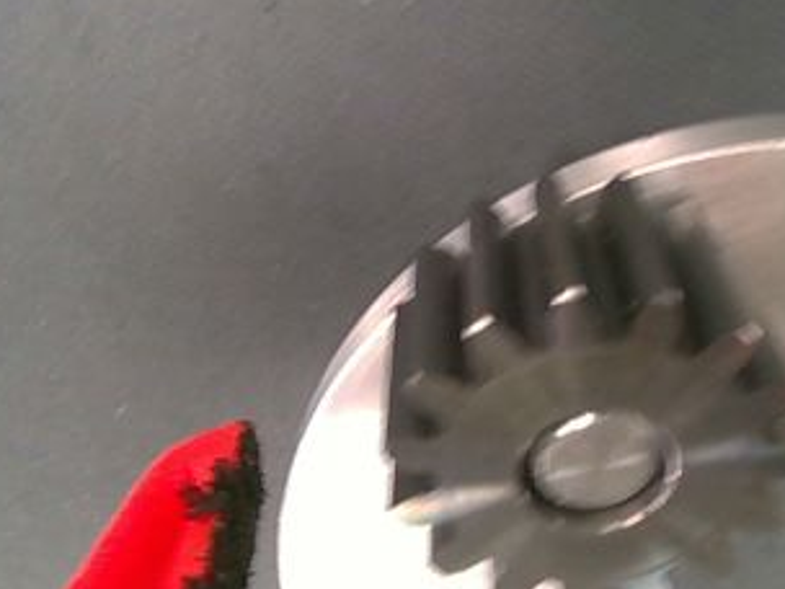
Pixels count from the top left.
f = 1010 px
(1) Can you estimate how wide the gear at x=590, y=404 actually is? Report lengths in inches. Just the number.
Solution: 1.5
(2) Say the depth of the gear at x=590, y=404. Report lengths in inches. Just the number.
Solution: 3.8
